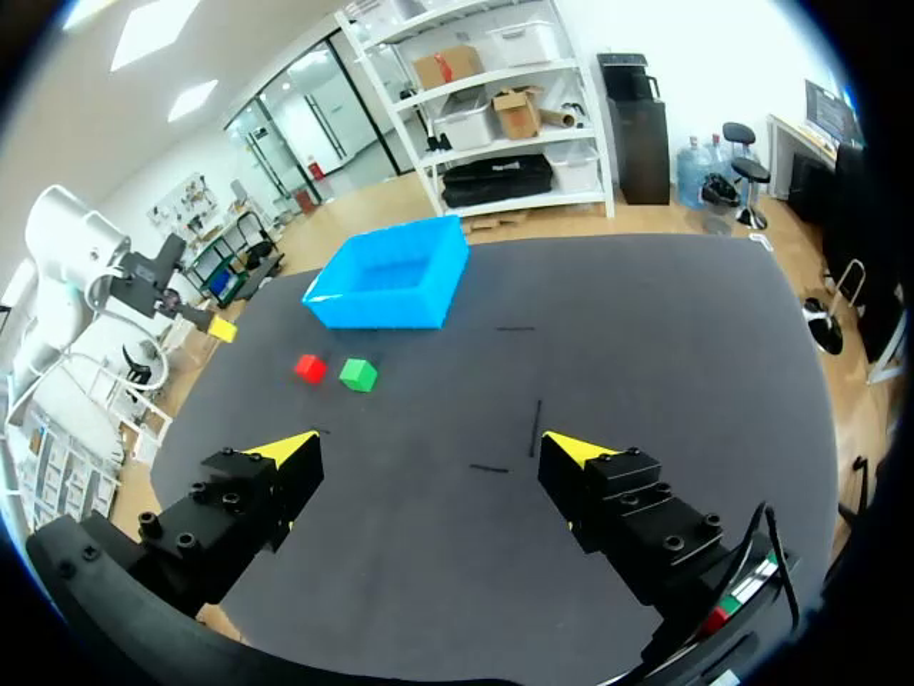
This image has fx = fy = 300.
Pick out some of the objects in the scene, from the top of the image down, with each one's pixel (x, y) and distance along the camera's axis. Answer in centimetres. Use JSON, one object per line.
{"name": "cardboard box", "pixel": [517, 112], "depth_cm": 118.8}
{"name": "clear plastic storage box", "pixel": [467, 117], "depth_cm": 129.1}
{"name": "black cabinet", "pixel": [639, 126], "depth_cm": 109.8}
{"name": "white metal shelf", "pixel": [549, 135], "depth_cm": 125.3}
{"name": "clear plastic storage box", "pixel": [574, 165], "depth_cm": 138.7}
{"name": "black bag", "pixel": [479, 182], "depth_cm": 174.5}
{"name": "white metal shelf", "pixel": [554, 197], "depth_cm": 158.1}
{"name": "blue plastic bin", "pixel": [403, 276], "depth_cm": 50.0}
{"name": "red cube", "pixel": [310, 368], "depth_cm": 40.4}
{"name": "green cube", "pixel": [360, 376], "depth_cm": 35.4}

